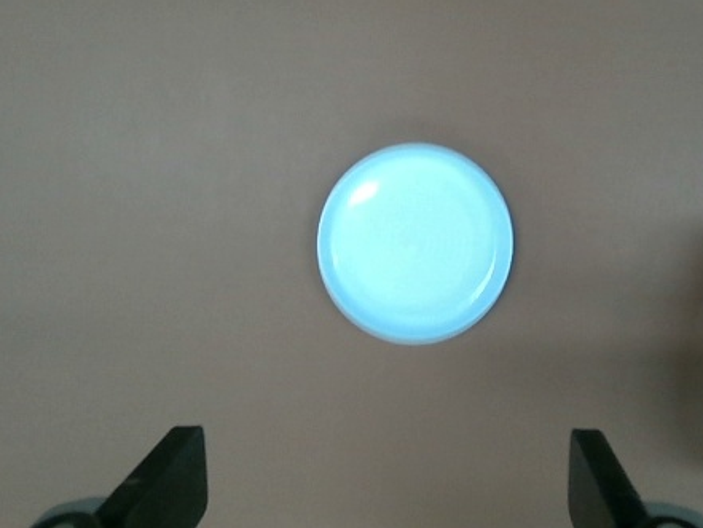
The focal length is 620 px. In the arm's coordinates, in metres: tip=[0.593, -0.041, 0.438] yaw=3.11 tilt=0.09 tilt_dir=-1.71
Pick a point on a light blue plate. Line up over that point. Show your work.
Light blue plate: at (415, 230)
Spot straight below the gripper: (412, 294)
Gap right in the picture ~ 0.004 m
Gap up in the picture ~ 0.062 m
Picture right, in the arm's axes = (cos(yaw), sin(yaw)) = (cos(3.11), sin(3.11)) = (-1.000, 0.032)
Picture up, in the arm's axes = (-sin(yaw), cos(yaw)) = (-0.032, -1.000)
Move = gap right * picture right + gap up * picture up = 0.004 * (-1.000, 0.032) + 0.062 * (-0.032, -1.000) = (-0.006, -0.062) m
New position = tip + move = (0.593, -0.041) + (-0.006, -0.062) = (0.587, -0.103) m
Length of the move = sqrt((-0.006)**2 + (-0.062)**2) = 0.062 m
Lined up to begin with (within 0.02 m)? 0.062 >= 0.02, so no
